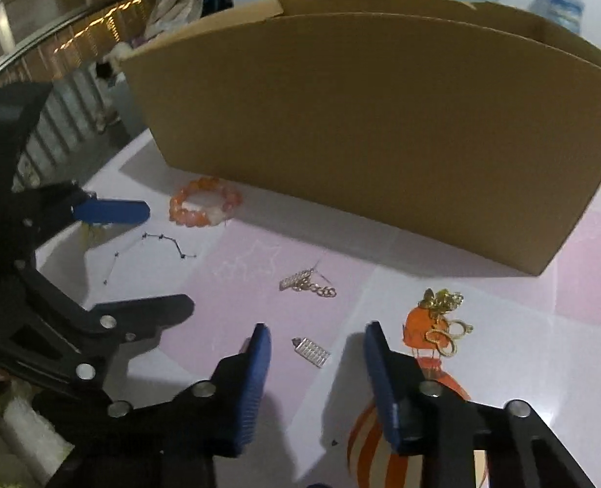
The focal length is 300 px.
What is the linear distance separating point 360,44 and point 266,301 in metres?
0.122

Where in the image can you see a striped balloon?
[386,453]

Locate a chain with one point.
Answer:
(307,283)

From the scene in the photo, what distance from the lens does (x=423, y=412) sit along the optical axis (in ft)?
0.221

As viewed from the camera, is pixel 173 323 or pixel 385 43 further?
pixel 173 323

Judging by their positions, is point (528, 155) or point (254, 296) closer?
point (528, 155)

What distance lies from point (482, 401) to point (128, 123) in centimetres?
164.1

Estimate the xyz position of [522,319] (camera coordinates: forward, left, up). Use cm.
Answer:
(11.1, -10.5, -3.5)

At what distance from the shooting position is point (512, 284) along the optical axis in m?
0.124

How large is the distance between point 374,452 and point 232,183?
0.629ft

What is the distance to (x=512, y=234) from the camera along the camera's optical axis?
11.5cm

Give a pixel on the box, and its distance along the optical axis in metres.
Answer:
(386, 144), 0.121 metres

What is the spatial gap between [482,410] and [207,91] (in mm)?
192

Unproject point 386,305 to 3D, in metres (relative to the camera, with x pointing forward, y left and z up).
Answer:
(0.133, -0.040, -0.028)

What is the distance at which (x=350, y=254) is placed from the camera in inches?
6.10

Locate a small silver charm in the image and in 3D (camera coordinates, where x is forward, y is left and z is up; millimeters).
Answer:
[311,353], at (126, -4, -48)

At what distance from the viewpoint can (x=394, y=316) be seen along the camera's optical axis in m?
0.128

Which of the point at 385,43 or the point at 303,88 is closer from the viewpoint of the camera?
the point at 385,43

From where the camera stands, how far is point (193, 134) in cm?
19.2

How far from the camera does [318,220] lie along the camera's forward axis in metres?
0.174

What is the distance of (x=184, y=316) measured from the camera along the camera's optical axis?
0.471 feet
